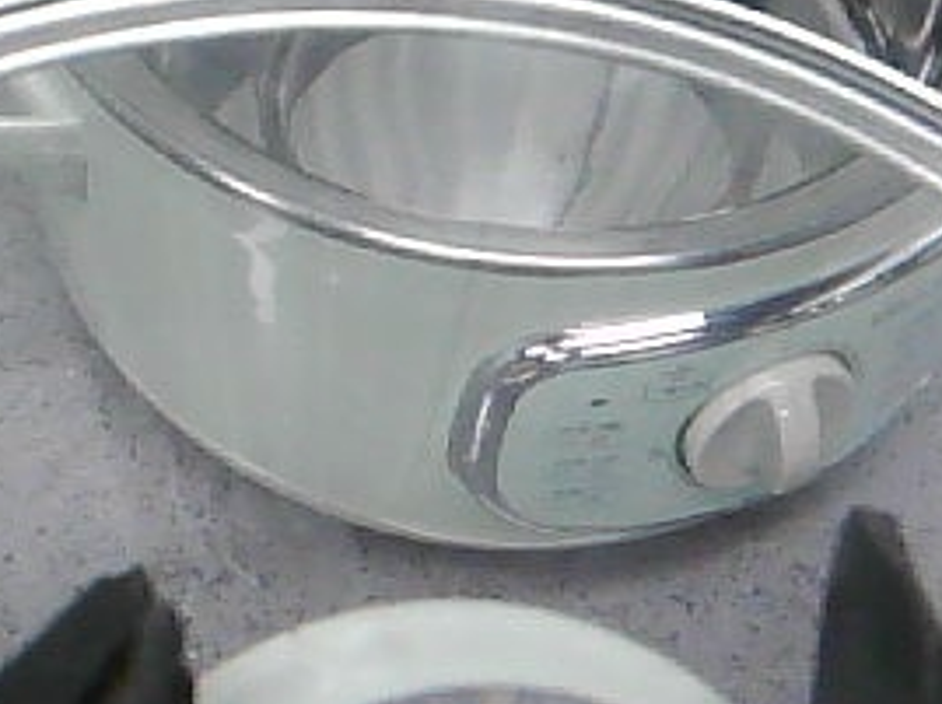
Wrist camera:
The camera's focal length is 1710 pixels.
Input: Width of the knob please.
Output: ~0.038 m
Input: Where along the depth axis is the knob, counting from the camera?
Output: ~0.349 m
